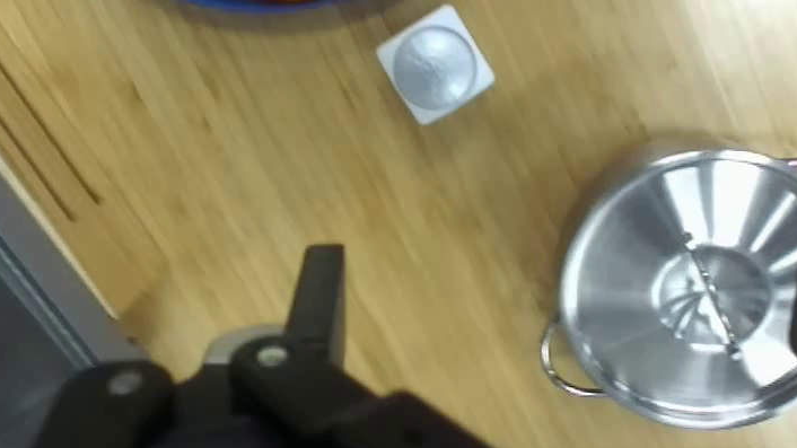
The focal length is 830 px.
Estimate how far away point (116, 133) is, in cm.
40.0
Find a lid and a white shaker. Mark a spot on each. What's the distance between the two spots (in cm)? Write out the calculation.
Lid: pixel (625, 296), depth ≈ 33.8 cm
White shaker: pixel (434, 67), depth ≈ 31.4 cm
Gap in the image plane ≈ 12.0 cm
Depth gap = 33.8 - 31.4 = 2.4 cm
Straight-line distance = sqrt(gap in the image plane^2 + depth gap^2) = sqrt(12.0^2 + 2.4^2) = 12.2 cm
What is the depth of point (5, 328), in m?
0.34
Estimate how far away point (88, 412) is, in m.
0.10
